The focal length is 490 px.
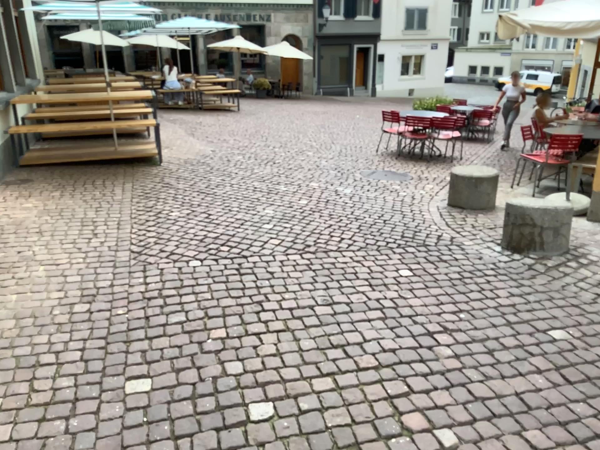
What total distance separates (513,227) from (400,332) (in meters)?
1.80

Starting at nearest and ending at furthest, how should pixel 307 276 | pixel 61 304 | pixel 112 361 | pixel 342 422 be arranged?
pixel 342 422 → pixel 112 361 → pixel 61 304 → pixel 307 276

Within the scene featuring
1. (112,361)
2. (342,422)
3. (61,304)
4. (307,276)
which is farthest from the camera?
(307,276)

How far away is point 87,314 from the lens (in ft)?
9.45

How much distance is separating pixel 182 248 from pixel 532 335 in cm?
251

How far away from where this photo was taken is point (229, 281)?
10.9ft

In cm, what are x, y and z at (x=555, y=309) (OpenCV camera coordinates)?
(159, 51, 301)

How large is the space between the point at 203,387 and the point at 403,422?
89cm

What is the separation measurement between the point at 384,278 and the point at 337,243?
2.45 feet

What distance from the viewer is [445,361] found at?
2.48m

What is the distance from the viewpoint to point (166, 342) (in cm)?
261

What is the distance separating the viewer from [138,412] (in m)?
2.10

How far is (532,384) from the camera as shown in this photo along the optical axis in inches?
90.9

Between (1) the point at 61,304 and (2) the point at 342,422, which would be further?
(1) the point at 61,304

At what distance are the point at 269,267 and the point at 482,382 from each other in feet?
5.56

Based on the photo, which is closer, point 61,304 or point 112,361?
point 112,361

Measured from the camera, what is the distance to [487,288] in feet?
10.9

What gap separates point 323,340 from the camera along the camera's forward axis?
8.67ft

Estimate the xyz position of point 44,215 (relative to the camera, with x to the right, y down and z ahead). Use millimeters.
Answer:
(-2306, -89, 4551)

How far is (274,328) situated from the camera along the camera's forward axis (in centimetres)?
275

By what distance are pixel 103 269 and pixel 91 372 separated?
49.1 inches

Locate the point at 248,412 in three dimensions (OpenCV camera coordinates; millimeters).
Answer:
(-198, 795, 2098)
